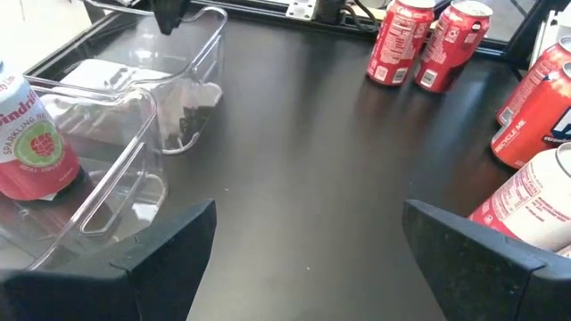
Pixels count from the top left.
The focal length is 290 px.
Looking at the image, is the red soda can at pixel column 38, row 159 situated on the gripper's left or right?
Answer:
The answer is left.
Measured only along the gripper's pointing direction, how far away from the fingertips is the red soda can at pixel column 38, row 159? No need to be exact.
Answer:
Still 13 centimeters.
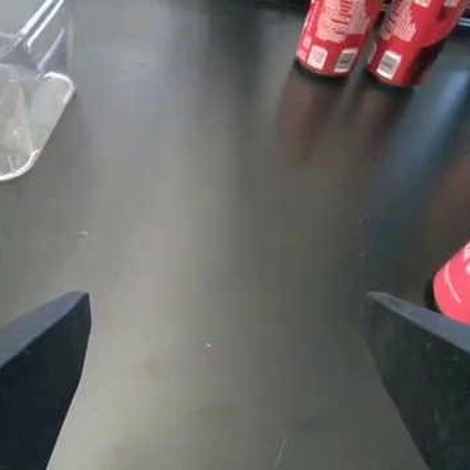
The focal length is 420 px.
Looking at the image, is the red Coca-Cola can at pixel column 332, row 50 situated on the gripper's left or right?
Answer:
The answer is right.
Measured only along the gripper's pointing direction, how far away from the fingertips is the red Coca-Cola can at pixel column 332, row 50? No need to be exact.
Answer:
Still 35 centimeters.
